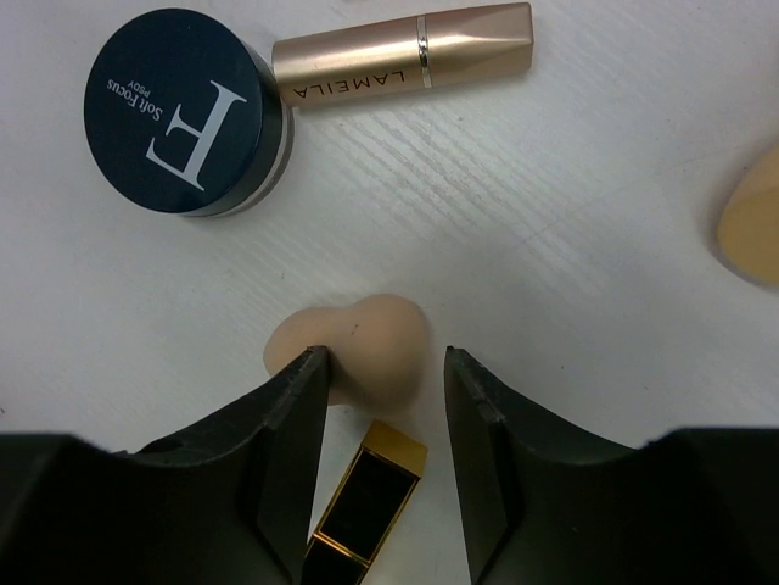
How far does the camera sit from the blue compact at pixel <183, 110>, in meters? ~0.149 m
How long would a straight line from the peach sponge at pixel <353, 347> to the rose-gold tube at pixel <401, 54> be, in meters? ~0.090 m
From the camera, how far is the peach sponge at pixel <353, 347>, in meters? ~0.147 m
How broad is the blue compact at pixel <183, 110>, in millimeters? ~66 mm
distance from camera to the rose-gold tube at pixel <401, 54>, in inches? ~5.6 in
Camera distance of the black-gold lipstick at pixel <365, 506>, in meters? ~0.156 m
